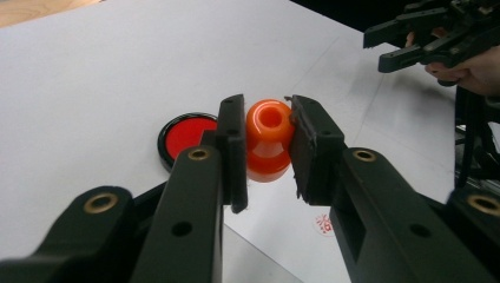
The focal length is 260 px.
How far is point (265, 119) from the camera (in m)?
0.106
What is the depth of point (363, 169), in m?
0.070
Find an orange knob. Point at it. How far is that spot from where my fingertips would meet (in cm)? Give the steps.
Where the fingertips would meet: at (261, 130), depth ≈ 10.8 cm
Orange knob: at (269, 126), depth ≈ 10.4 cm
Forward = object depth − fingertip depth = 10.4 − 10.8 = -0.4 cm
Right of the fingertips ≈ 0.3 cm
Down from the fingertips ≈ -0.1 cm
Total distance = √(forward² + right² + down²) = √((-0.4)² + 0.3² + (-0.1)²) = 0.5 cm
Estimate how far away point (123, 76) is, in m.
0.270
